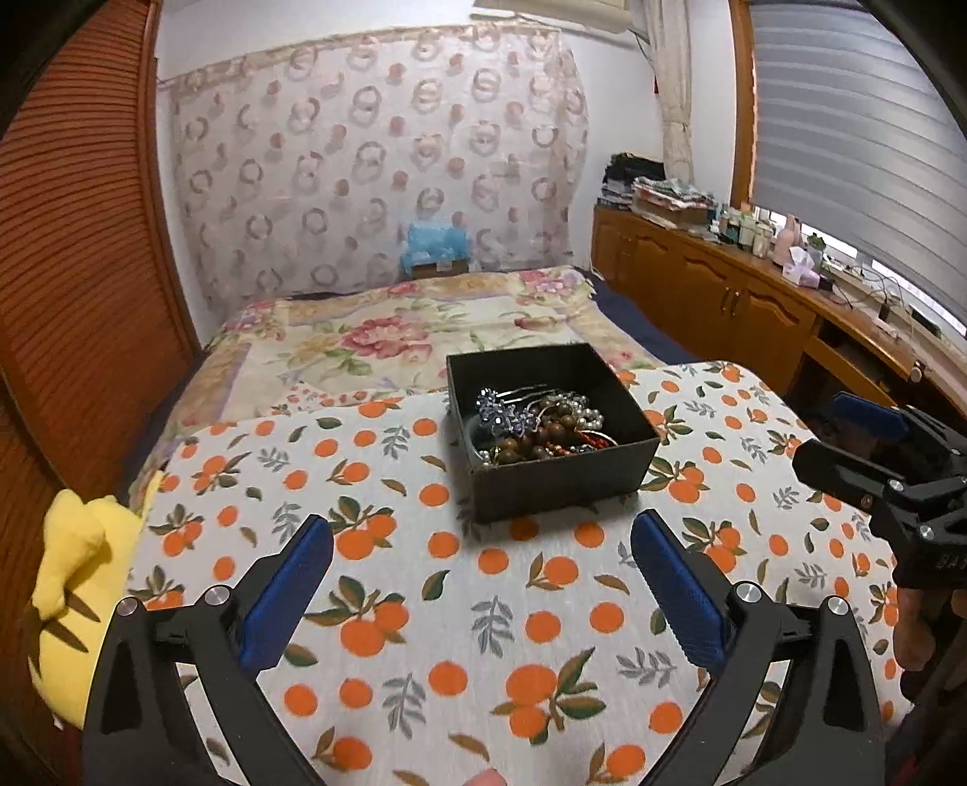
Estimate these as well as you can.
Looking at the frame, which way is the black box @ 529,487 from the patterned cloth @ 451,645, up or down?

up

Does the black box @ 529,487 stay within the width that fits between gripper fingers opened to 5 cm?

no

